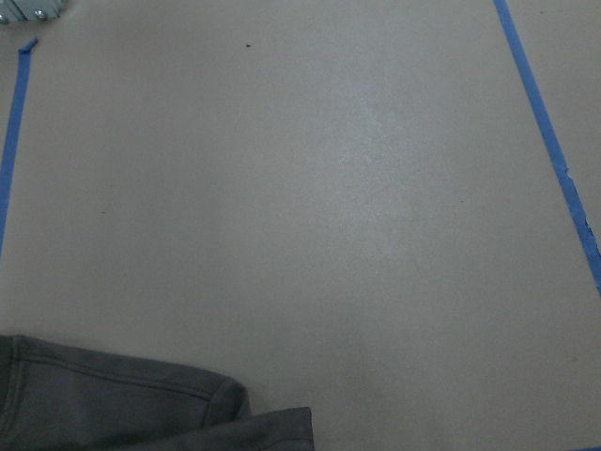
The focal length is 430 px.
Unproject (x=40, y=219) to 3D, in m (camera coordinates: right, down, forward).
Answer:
(-0.184, -0.003, 0.306)

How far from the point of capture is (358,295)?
0.280 m

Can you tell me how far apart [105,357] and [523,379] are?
254 mm

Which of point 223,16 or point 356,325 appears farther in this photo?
point 223,16

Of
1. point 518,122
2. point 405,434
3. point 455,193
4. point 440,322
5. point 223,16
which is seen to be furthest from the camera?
point 223,16

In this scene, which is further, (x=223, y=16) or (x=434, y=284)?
(x=223, y=16)

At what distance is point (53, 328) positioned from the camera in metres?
0.277

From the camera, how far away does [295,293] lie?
281 millimetres

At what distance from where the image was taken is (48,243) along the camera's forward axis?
299mm

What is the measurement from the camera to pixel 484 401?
0.254 m

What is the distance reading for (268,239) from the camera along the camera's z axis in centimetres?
29.6

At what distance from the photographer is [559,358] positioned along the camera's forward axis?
0.859 ft

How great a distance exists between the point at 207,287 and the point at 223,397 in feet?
0.227

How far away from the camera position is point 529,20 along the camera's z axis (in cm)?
36.2

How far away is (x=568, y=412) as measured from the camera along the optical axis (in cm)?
25.1

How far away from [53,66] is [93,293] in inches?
7.93

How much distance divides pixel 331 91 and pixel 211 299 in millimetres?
183

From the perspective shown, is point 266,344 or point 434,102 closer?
point 266,344

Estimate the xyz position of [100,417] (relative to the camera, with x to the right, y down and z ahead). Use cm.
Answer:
(-11.9, 11.4, 25.6)

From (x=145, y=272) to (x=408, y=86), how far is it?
0.239 metres

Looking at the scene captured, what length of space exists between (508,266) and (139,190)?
0.259 meters

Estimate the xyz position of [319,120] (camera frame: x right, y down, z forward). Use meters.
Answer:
(0.014, -0.079, 0.330)

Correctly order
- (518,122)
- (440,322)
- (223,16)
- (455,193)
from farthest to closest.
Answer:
(223,16), (518,122), (455,193), (440,322)
